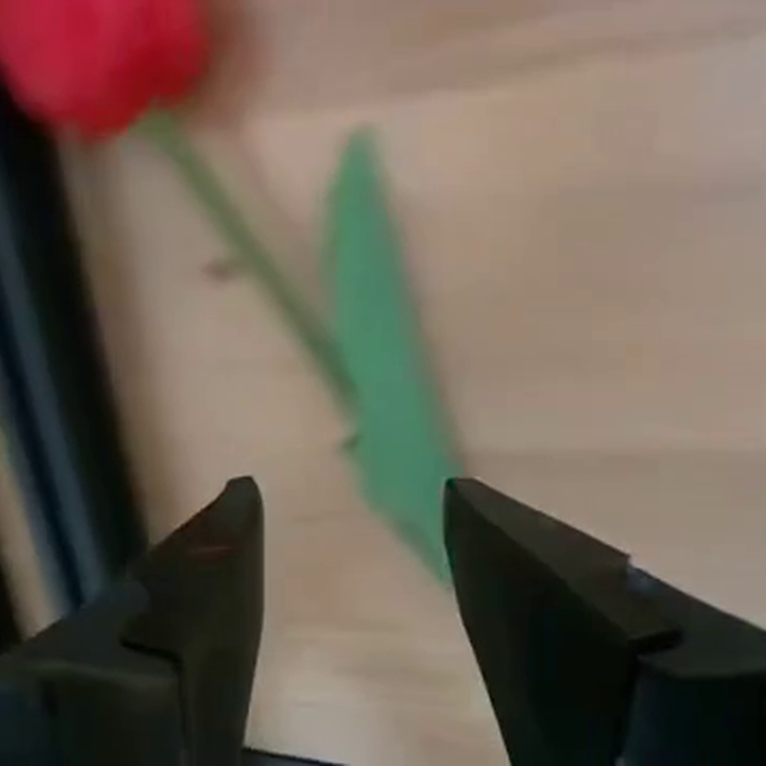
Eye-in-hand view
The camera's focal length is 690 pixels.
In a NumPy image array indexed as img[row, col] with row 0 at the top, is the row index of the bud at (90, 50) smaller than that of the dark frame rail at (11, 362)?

yes

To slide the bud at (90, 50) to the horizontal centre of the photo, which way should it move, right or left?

right

